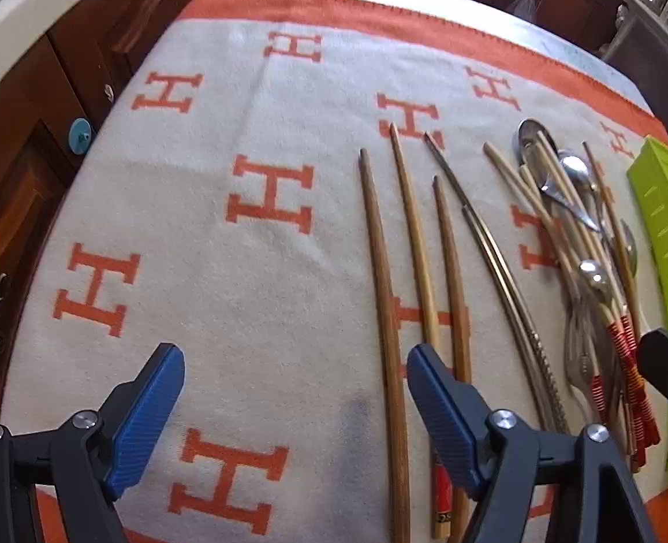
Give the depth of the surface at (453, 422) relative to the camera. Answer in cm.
~8.6 cm

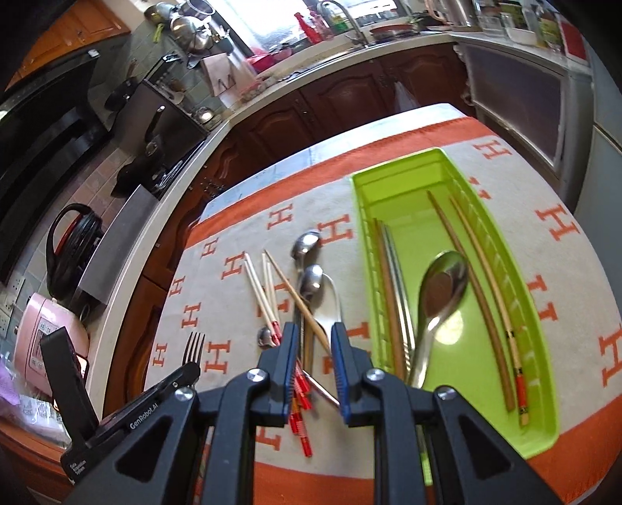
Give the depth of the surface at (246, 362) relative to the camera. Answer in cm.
~25.1 cm

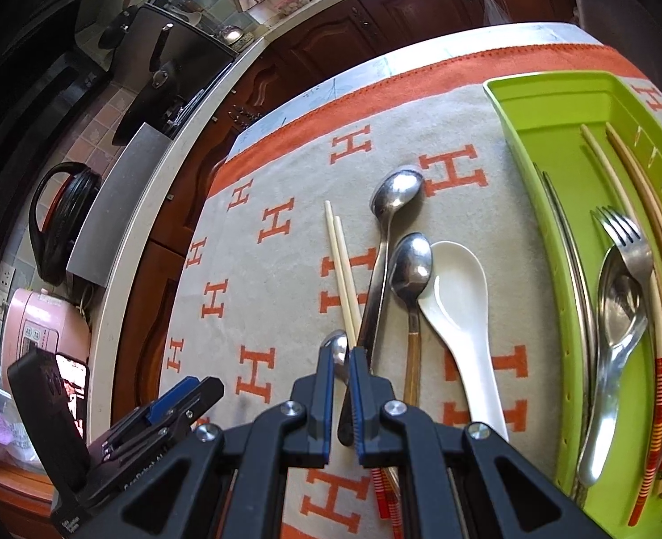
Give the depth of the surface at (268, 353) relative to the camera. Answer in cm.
~21.1 cm

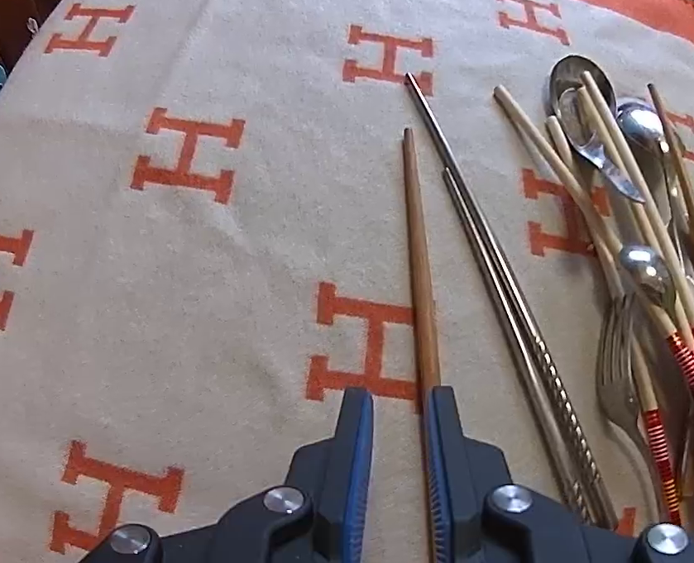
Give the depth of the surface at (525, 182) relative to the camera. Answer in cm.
~22.2 cm

